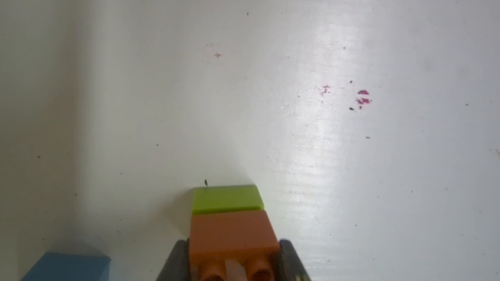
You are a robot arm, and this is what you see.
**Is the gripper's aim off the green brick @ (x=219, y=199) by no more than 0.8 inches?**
Yes.

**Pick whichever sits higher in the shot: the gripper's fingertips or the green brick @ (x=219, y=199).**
The green brick @ (x=219, y=199).

